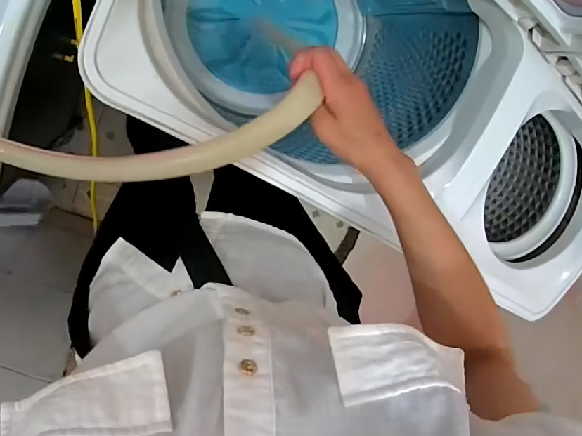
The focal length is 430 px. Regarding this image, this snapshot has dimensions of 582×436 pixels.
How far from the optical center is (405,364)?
22.6 centimetres

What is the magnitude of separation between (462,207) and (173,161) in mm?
375

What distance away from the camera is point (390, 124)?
69.7 centimetres

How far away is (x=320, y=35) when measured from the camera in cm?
90.3

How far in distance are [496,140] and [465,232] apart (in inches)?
5.34

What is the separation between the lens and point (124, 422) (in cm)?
19.0

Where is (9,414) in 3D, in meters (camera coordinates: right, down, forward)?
(-0.169, 0.119, 0.203)

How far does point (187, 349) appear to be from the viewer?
24.0cm

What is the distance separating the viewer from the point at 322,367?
0.777 feet

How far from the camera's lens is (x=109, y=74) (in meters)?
0.372

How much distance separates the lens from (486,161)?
506 millimetres

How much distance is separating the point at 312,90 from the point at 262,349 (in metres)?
0.252

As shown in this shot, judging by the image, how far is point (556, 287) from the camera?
0.644 metres

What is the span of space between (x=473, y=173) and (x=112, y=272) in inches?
17.40

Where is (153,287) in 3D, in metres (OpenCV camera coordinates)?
(-0.125, 0.063, 0.377)

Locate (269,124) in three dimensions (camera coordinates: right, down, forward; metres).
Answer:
(-0.017, -0.083, 0.380)
